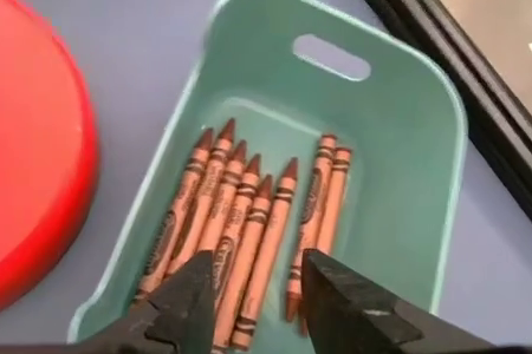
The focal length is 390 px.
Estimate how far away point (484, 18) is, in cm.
28.2
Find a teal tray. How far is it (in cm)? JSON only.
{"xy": [391, 113], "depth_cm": 16.6}
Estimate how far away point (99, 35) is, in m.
0.186
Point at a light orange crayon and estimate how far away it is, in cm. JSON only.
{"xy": [189, 235], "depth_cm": 16.2}
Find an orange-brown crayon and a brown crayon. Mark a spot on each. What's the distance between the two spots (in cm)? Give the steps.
Orange-brown crayon: pixel (325, 150), depth ≈ 18.7 cm
Brown crayon: pixel (247, 320), depth ≈ 16.0 cm
Difference in the image plane ≈ 8.4 cm
Depth difference = 18.7 − 16.0 = 2.7 cm
Distance = √(difference in the image plane² + depth difference²) = √(8.4² + 2.7²) = 8.8 cm
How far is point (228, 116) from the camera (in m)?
0.185
